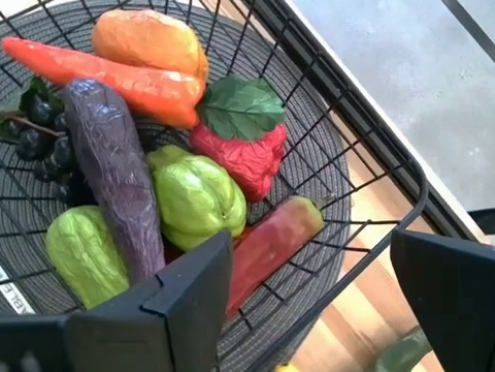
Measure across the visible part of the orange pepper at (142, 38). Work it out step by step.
Actual size ≈ 8.4 cm
Edge pixels: (94, 27), (204, 52)
Apparent size = √((204 − 94)² + (52 − 27)²) = 113 px
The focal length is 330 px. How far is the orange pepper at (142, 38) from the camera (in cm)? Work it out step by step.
Distance = focal length × actual size ÷ apparent size = 330 × 8.4 ÷ 113 = 24.5 cm
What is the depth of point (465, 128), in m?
1.440
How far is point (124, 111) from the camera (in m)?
0.223
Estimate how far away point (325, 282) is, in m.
0.302
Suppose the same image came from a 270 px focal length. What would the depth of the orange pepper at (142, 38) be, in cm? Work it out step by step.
Distance = focal length × actual size ÷ apparent size = 270 × 8.4 ÷ 113 = 20.1 cm
